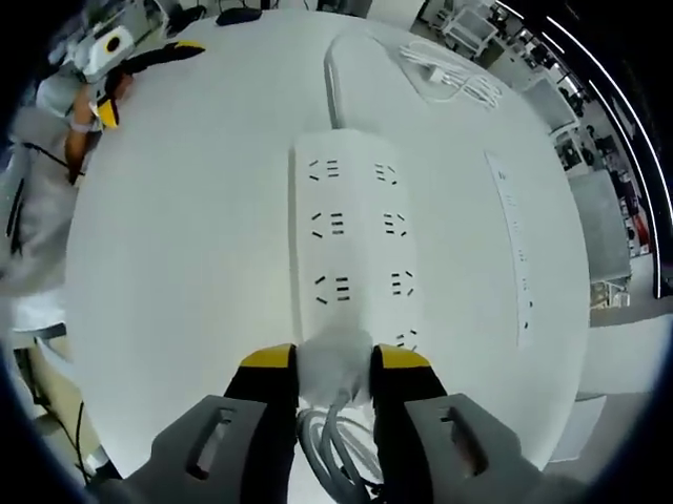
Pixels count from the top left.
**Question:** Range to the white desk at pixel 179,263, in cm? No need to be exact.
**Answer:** Roughly 14 centimetres from the viewpoint.

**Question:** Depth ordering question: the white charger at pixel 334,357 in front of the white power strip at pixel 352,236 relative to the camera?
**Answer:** yes

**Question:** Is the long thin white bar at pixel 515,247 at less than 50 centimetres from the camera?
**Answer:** yes

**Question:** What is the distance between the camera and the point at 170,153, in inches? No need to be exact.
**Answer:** Close to 6 inches.

